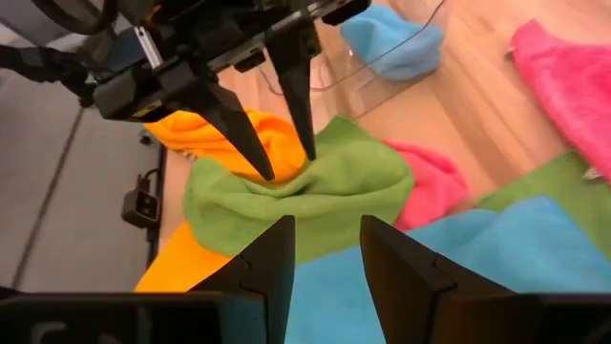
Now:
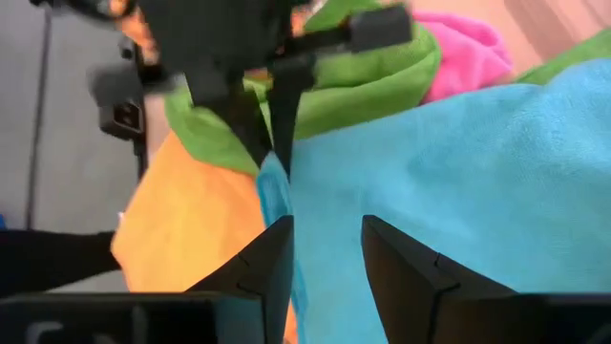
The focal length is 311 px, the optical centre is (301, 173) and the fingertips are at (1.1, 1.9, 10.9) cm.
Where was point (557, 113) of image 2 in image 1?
[513, 236]
